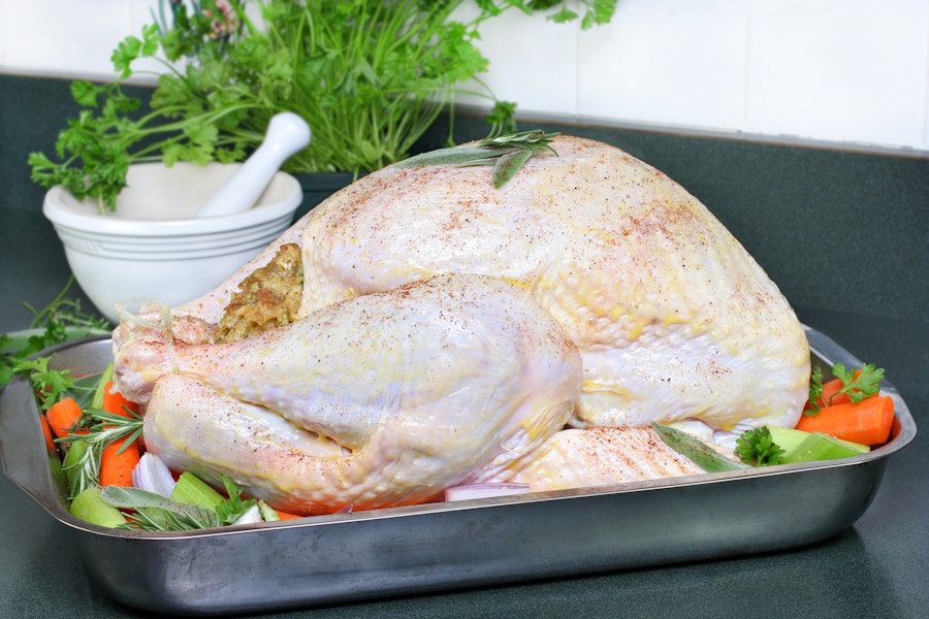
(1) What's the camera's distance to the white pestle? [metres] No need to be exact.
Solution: 1.05
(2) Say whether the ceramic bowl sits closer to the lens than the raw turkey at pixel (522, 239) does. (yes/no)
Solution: No.
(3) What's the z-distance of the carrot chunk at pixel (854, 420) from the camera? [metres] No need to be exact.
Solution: 0.83
